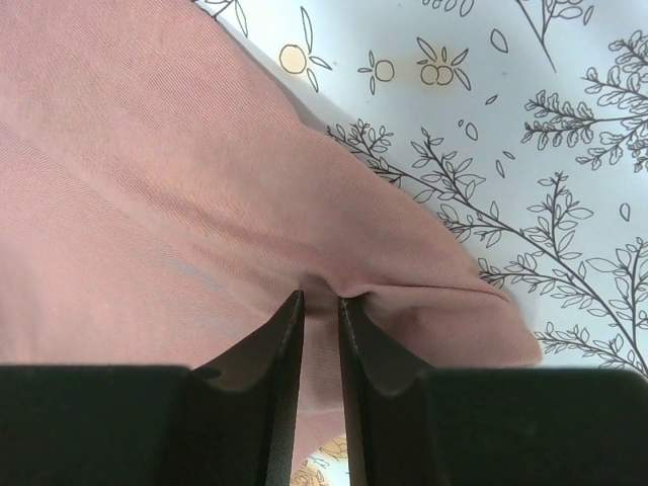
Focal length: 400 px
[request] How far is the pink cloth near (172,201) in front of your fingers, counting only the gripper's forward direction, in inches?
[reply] The axial distance from the jaws to the pink cloth near (172,201) is 1.0 in.
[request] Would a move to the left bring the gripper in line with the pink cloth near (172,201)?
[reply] Yes
